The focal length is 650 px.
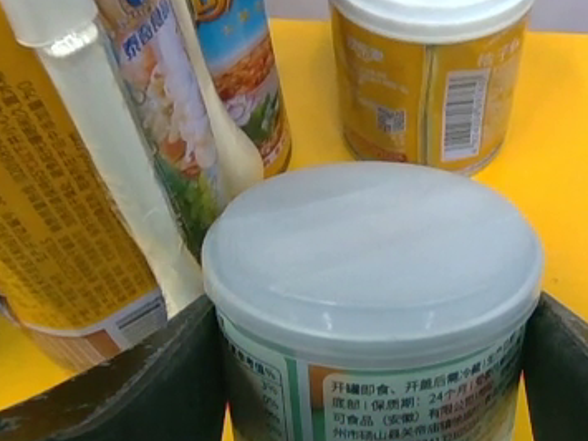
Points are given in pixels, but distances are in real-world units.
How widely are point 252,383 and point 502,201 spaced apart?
0.064 meters

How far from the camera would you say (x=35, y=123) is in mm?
111

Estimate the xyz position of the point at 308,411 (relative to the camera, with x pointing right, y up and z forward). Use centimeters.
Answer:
(0.3, -3.3, 11.2)

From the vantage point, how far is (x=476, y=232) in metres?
0.123

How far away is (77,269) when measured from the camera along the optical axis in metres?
0.140

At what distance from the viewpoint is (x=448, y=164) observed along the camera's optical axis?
0.737 feet

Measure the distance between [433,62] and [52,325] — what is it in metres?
0.123

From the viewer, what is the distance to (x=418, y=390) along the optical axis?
107 mm

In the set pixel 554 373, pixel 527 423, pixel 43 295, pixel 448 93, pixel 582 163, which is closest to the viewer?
pixel 554 373

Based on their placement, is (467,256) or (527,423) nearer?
(467,256)

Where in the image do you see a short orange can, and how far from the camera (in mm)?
(431, 22), 177 mm

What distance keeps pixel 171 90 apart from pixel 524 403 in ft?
0.427

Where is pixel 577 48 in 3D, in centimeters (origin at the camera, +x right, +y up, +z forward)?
(12.3, 7.5, 26.8)

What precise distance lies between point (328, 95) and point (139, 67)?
0.513 ft

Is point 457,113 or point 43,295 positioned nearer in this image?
point 43,295

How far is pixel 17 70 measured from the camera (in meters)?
0.103

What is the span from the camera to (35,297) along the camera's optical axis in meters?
0.143

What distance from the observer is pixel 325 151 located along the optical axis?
0.248 meters

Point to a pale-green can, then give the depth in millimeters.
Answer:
(373, 353), 103 millimeters
